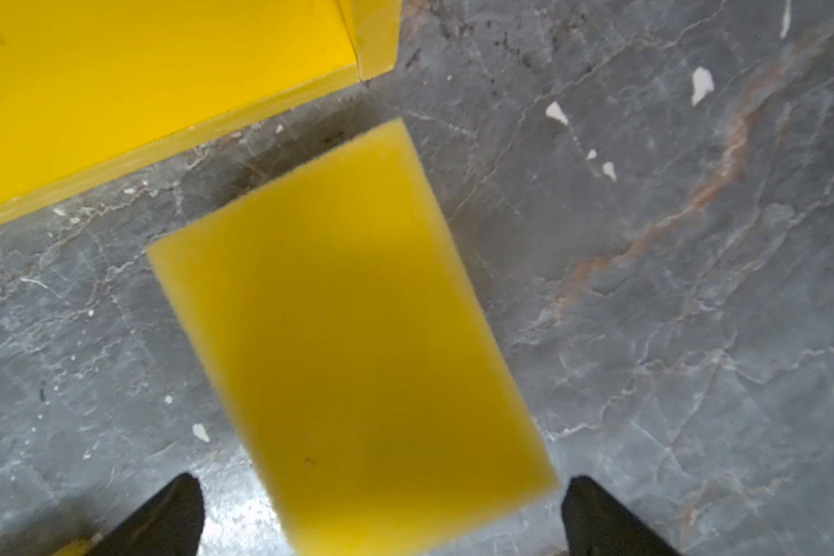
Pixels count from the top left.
Do the fingers need to come up or go down in the wrist cam's view to aim at the yellow sponge at <318, 288>?
=> Camera frame says up.
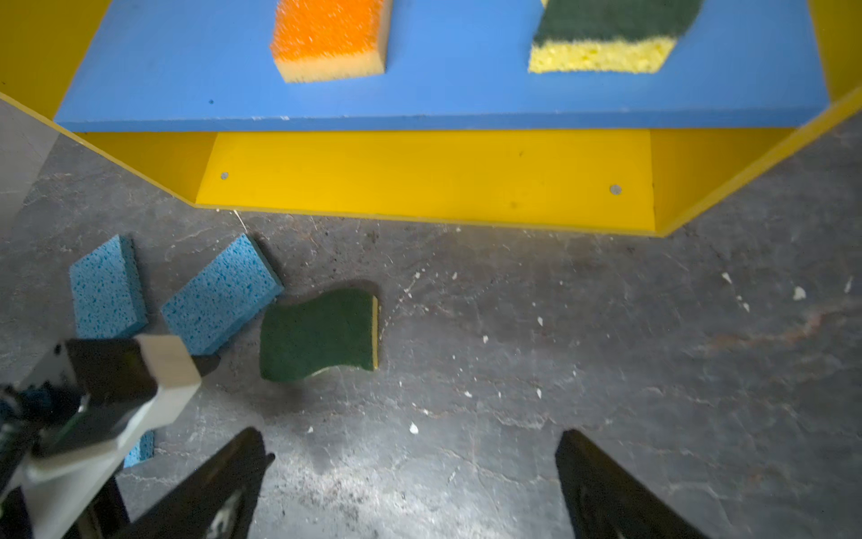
Do the fingers need to come up or go down in the wrist cam's view to aim at the orange-topped sponge at <330, 36>?
=> Camera frame says up.
